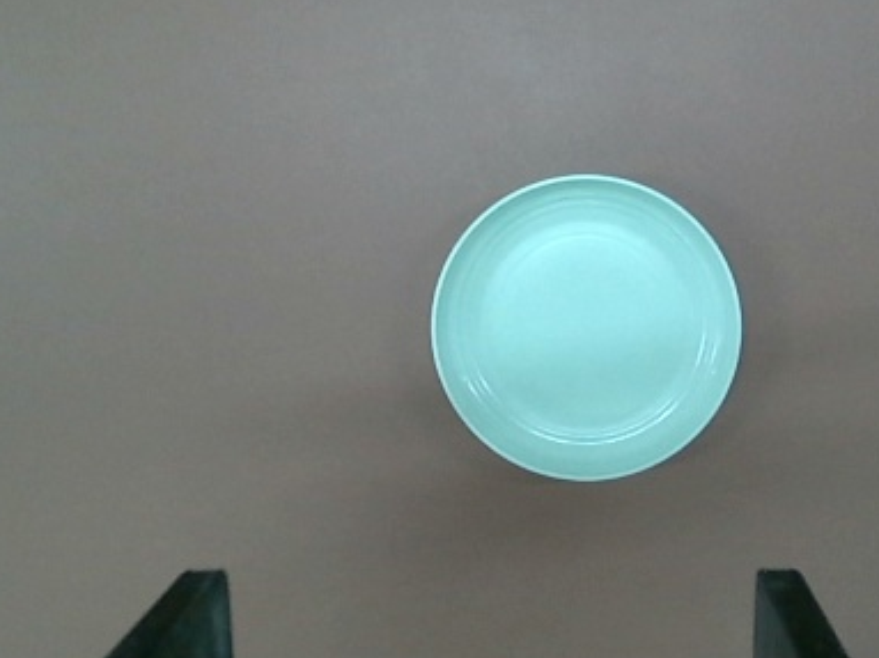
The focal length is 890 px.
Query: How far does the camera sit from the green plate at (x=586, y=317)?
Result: 23.2 inches.
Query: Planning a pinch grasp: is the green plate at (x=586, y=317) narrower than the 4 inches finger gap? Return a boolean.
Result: False
